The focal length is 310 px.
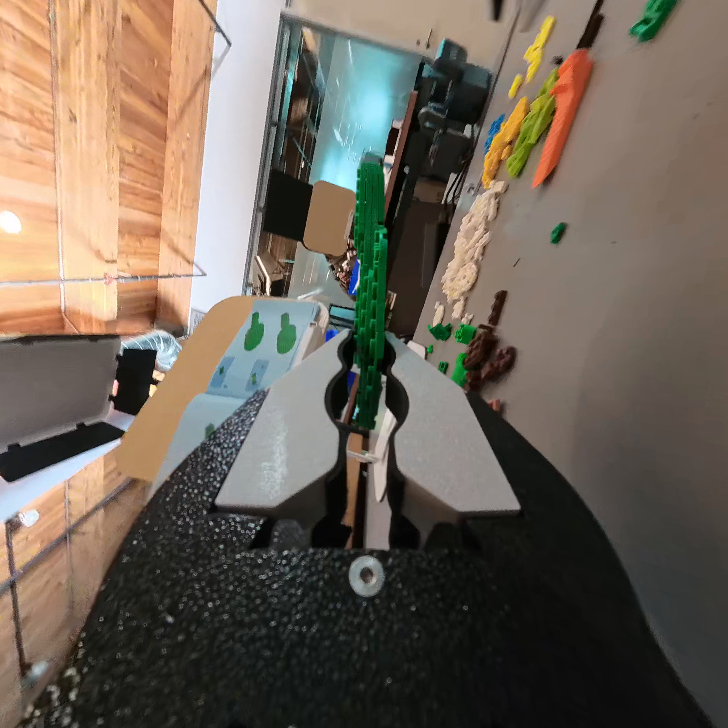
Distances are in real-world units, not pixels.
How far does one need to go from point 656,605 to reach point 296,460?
0.097 metres

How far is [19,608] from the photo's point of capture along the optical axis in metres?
3.168

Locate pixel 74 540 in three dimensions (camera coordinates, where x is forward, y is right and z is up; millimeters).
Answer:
(3568, -3382, -2057)

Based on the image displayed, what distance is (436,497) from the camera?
0.215 feet

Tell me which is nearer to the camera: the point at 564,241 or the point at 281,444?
the point at 281,444

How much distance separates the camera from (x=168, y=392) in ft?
1.532

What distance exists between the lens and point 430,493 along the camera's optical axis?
0.066 meters

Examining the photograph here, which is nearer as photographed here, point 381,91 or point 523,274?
point 523,274

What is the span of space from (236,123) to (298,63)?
3.039 feet

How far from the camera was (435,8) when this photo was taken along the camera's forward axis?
10.212ft

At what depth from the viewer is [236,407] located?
42.8cm

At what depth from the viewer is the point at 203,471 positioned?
0.070 meters

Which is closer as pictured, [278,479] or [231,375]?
[278,479]

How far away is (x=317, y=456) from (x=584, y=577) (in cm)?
5.6

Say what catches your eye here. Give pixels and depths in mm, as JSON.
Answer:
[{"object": "bright green studded brick plate", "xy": [369, 299], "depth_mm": 124}, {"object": "matte grey tabletop", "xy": [630, 354], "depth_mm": 103}]

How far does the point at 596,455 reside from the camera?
0.105 metres

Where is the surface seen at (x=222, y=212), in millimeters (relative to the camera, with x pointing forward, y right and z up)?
(3691, -1716, 1826)

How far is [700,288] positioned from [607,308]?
0.103 feet
